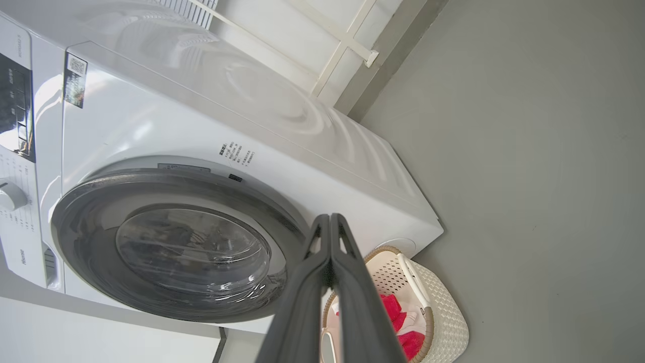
The spot at 549,185 is at a depth of 0.379m.
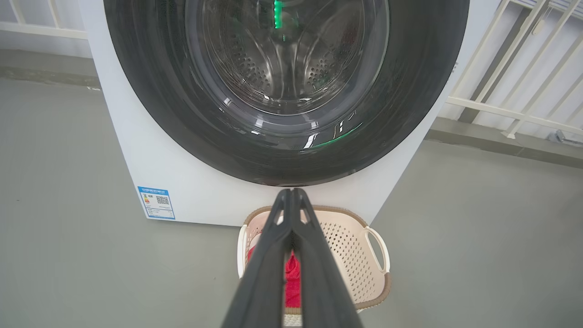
The door at 409,91 is at a depth of 0.344m.
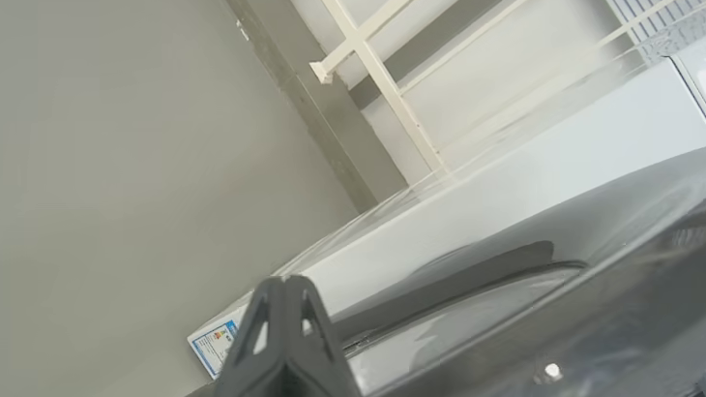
The spot at 40,182 is at a depth of 0.631m.
